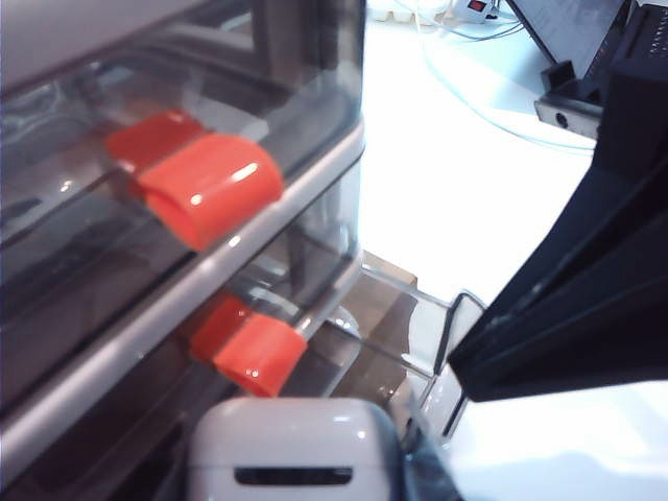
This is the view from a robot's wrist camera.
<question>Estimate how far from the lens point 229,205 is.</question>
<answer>7.4cm</answer>
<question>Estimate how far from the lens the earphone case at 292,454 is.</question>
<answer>8.7cm</answer>
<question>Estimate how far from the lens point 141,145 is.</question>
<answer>7.3cm</answer>
